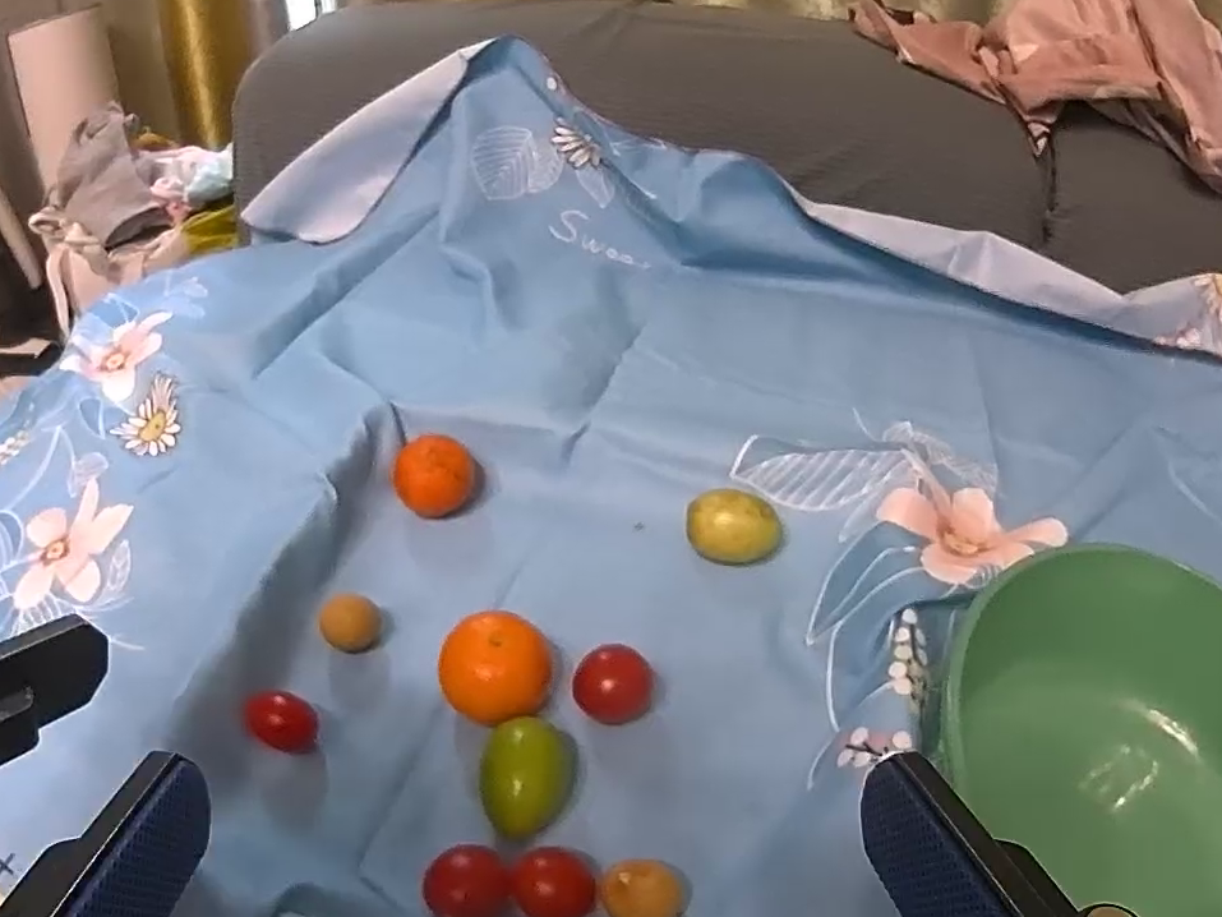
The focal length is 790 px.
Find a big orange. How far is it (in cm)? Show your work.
Position in the image: (494, 671)
Endpoints: (438, 668), (552, 668)
Size in the image = 552 - 438 = 114 px
Actual size ~ 4.5 cm
Distance = focal length * actual size / size in the image = 790 * 4.5 / 114 = 31.2 cm
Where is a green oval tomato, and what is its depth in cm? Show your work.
Position in the image: (530, 763)
Endpoints: (479, 778), (573, 778)
Size in the image = 573 - 479 = 94 px
Actual size ~ 3.4 cm
Distance = focal length * actual size / size in the image = 790 * 3.4 / 94 = 28.6 cm
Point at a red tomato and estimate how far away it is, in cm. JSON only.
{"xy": [466, 884], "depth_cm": 24.6}
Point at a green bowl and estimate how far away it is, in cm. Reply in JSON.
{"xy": [1133, 728], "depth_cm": 27.4}
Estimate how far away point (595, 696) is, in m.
0.307
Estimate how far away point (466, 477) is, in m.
0.399
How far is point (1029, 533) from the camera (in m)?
0.344
